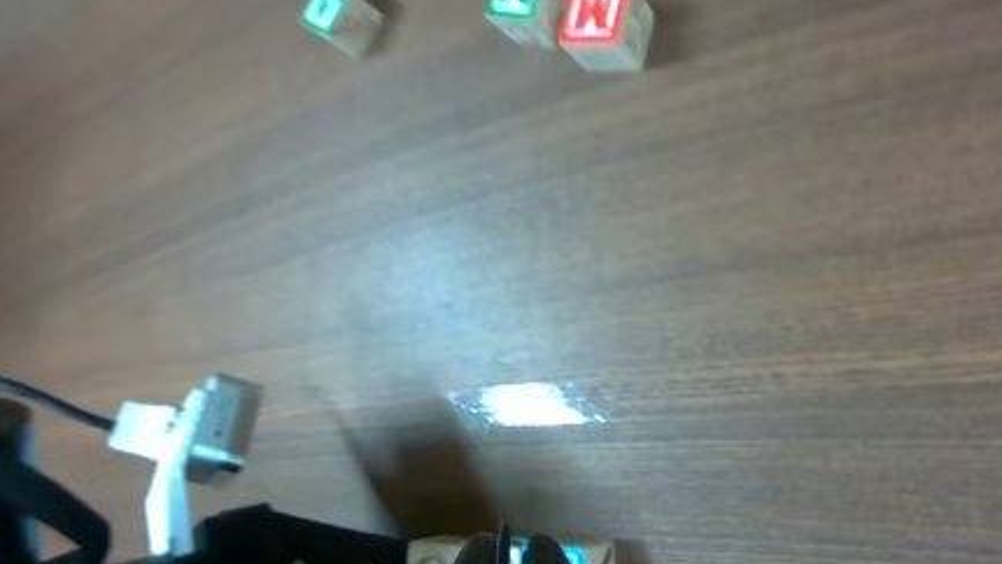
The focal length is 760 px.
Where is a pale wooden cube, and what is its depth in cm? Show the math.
Position in the image: (609, 15)
Opposite edges: (562, 24), (653, 24)
Size in pixels = 653 - 562 = 91 px
True size ≈ 4.2 cm
Distance from the camera = focal length · true size / size in pixels = 760 · 4.2 / 91 = 35.1 cm
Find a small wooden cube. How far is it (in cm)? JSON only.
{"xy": [341, 17], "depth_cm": 43.6}
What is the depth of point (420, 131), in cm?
42.1
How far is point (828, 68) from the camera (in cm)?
30.8
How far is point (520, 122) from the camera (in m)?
0.39
